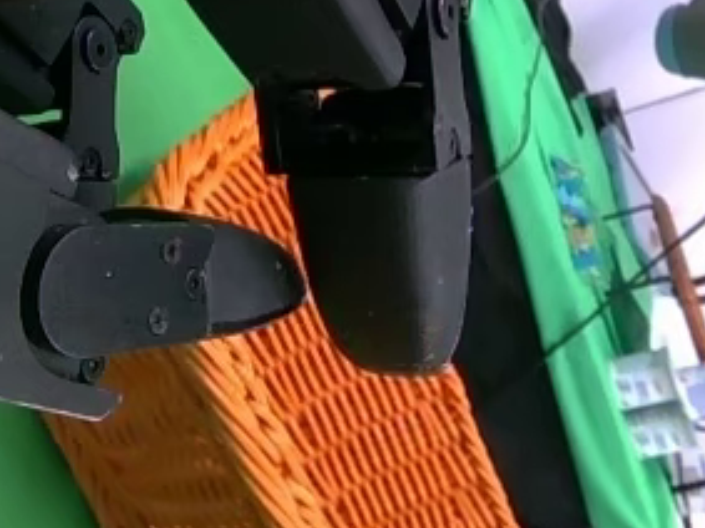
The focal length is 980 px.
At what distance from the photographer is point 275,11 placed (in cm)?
11.0

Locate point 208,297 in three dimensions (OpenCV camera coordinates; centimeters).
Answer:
(-1.8, 0.4, 12.5)

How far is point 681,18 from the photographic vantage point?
4.823 ft

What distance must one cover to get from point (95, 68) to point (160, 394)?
0.155 m

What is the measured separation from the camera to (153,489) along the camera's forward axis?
11.74 inches

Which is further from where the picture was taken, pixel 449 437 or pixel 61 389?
pixel 449 437

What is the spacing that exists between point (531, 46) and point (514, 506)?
448 mm

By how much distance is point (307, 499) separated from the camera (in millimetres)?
269

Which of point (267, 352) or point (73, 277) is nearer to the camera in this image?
point (73, 277)

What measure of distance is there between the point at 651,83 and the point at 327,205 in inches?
75.08

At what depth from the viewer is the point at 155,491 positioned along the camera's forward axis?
11.74 inches

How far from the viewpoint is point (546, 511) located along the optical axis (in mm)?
963

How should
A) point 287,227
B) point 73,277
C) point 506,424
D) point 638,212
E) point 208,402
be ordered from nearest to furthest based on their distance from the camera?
1. point 73,277
2. point 208,402
3. point 287,227
4. point 506,424
5. point 638,212

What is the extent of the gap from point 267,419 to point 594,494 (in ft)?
2.404

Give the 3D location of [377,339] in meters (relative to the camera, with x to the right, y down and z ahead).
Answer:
(0.003, 0.010, 0.138)

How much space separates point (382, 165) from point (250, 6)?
0.092 ft

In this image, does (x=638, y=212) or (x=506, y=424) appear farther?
(x=638, y=212)

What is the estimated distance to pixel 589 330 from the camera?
0.917 meters

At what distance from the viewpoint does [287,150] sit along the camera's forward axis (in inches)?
5.24

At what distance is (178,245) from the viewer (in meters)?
0.119

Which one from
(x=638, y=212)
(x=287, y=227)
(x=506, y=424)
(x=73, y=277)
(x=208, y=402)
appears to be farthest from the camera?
(x=638, y=212)

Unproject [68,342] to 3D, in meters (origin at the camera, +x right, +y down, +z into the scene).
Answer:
(-0.029, 0.008, 0.100)
